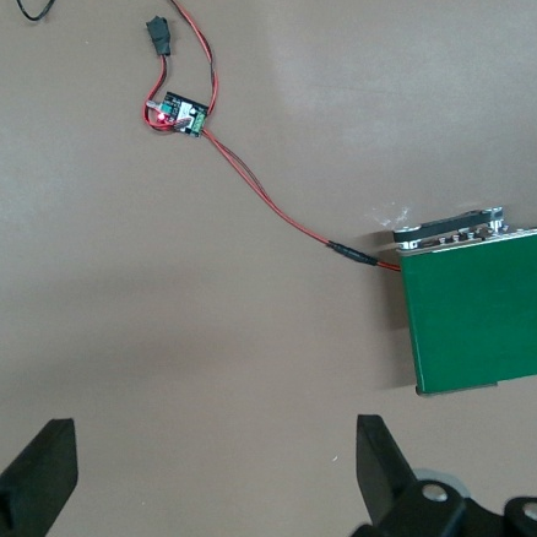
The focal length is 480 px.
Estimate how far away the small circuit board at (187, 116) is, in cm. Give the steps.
Real span ~ 5.2 cm
Edges: (159, 106), (204, 123)
Apparent span = sqrt((204 - 159)**2 + (123 - 106)**2) = 48 px
Distance from the camera = focal length * real span / apparent span = 480 * 5.2 / 48 = 52.0 cm
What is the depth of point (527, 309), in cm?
47.8
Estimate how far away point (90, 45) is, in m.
0.517
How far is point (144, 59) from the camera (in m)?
0.518
